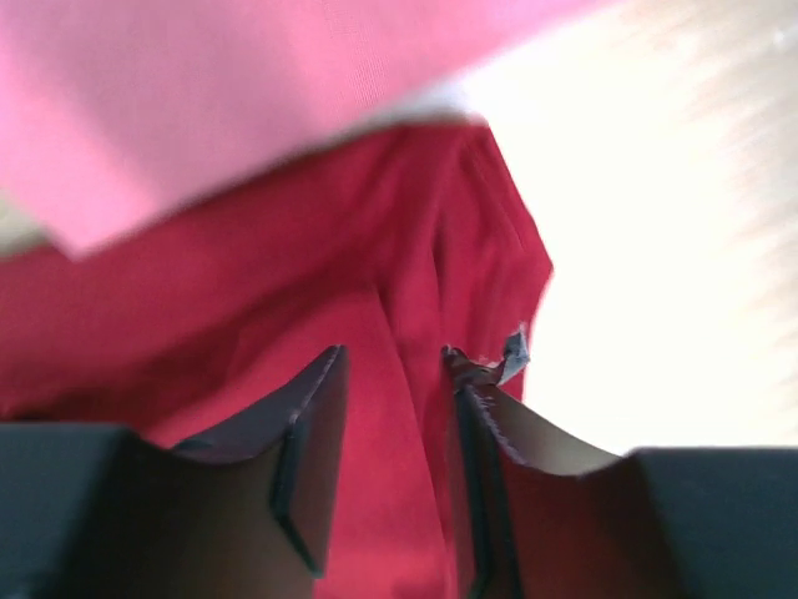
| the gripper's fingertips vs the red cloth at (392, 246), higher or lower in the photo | Lower. |
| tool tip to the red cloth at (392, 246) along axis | 0.05 meters. |
